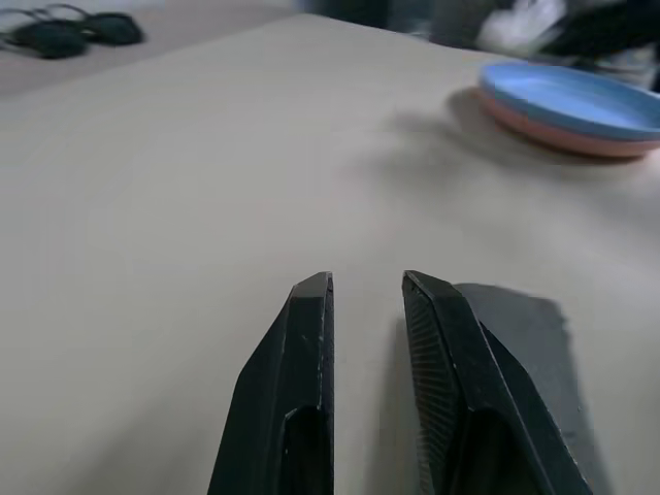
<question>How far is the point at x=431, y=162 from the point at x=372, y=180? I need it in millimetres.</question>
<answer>62 mm</answer>
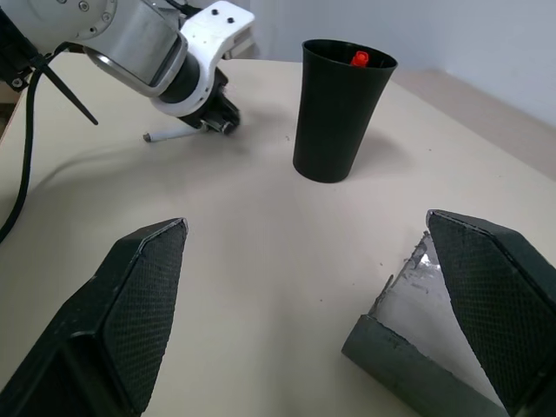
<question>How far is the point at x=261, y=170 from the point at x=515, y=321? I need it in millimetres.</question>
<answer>284 mm</answer>
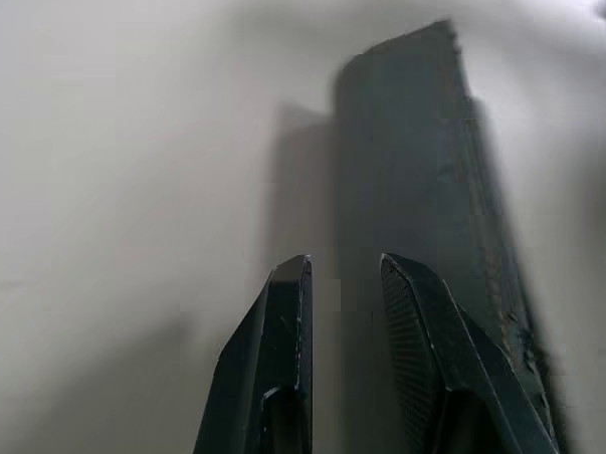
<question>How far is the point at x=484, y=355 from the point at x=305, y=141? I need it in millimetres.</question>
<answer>122 mm</answer>
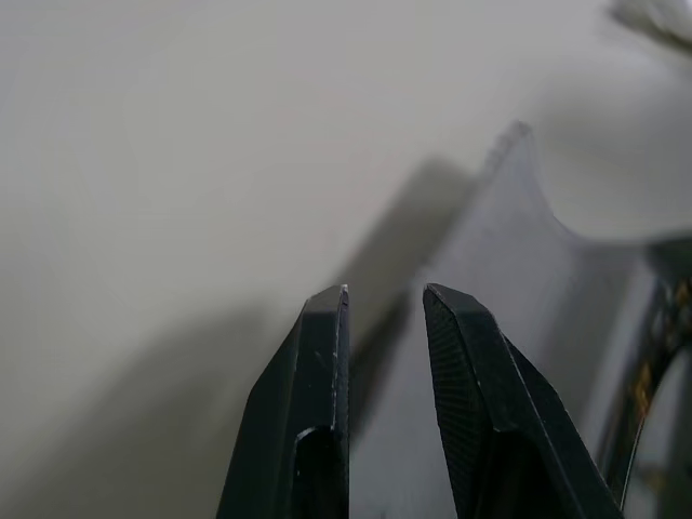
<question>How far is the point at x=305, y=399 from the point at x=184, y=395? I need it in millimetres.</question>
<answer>60 mm</answer>
